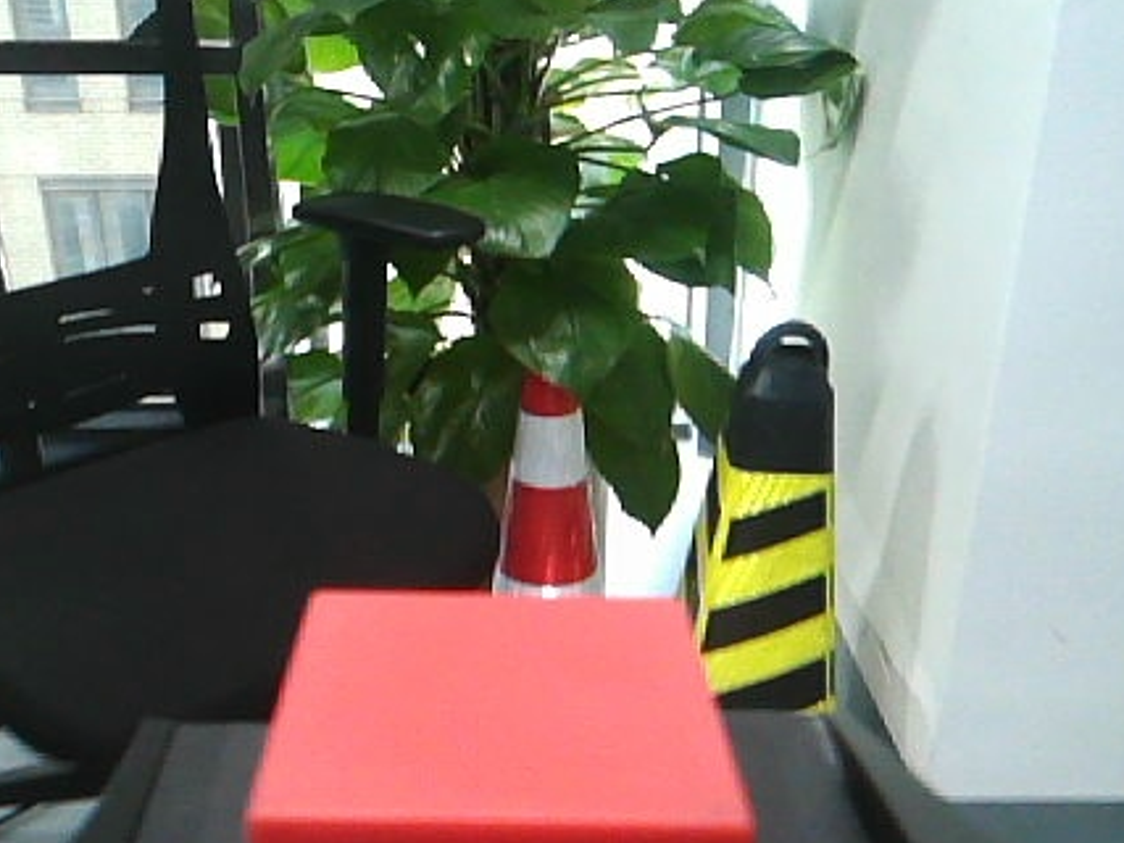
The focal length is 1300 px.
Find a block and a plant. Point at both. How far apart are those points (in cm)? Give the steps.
Block: pixel (498, 820), depth ≈ 7.9 cm
Plant: pixel (475, 6), depth ≈ 140.3 cm
Gap in the image plane ≈ 49.5 cm
Depth gap = 140.3 - 7.9 = 132.4 cm
Total distance = √(gap in the image plane² + depth gap²) = √(49.5² + 132.4²) = 141.4 cm
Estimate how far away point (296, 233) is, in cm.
160.6
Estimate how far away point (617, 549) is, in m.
2.055
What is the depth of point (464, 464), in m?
1.585
